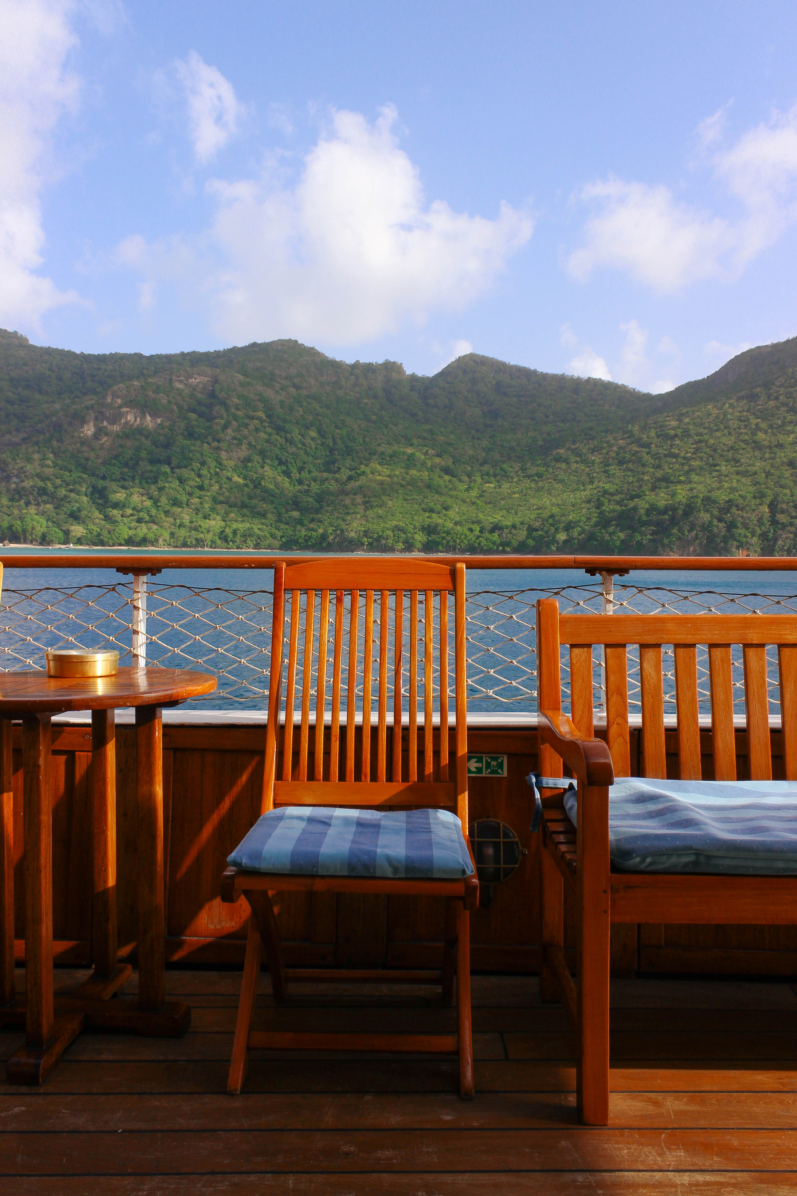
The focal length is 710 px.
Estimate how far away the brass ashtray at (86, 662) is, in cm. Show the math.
Edge pixels: (46, 663), (118, 660)
Actual size ≈ 17.7 cm
Apparent size = sqrt((118 - 46)^2 + (663 - 660)^2) = 72 px
Distance from the camera = focal length * actual size / apparent size = 710 * 17.7 / 72 = 174.5 cm
